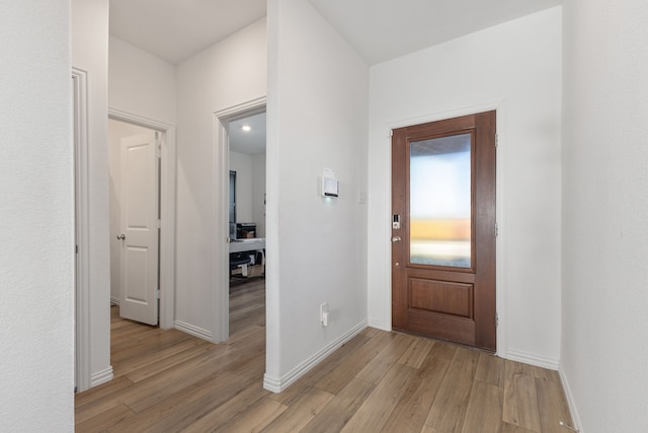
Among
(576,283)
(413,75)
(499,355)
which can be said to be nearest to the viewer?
(576,283)

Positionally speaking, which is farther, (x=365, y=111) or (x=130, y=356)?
(x=365, y=111)

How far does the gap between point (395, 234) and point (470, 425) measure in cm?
164

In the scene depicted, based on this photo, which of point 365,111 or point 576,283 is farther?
point 365,111

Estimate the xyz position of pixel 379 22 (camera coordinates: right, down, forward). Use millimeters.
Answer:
(458, -1606, 2396)

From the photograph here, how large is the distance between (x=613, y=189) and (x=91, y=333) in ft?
9.87

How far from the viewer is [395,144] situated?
292 centimetres

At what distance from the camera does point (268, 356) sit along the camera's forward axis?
1973 millimetres

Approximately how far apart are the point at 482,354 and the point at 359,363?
1.04m

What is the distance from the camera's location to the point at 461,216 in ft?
8.50

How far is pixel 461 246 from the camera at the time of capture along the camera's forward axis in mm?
2588

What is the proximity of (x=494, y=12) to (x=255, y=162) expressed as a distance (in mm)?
6165

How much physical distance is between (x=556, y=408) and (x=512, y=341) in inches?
24.4

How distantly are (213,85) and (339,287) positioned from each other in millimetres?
2277

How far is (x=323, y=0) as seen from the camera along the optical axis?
7.14 feet

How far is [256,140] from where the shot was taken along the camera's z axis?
6.14 metres

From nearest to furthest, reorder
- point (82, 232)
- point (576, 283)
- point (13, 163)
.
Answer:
point (13, 163) < point (576, 283) < point (82, 232)

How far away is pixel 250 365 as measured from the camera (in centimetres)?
228

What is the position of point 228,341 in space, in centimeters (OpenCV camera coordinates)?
(-91, 118, 274)

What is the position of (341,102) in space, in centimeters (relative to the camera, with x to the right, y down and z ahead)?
(16, -103, 263)

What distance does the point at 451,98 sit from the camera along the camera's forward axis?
103 inches

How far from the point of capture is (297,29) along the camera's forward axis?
2076mm
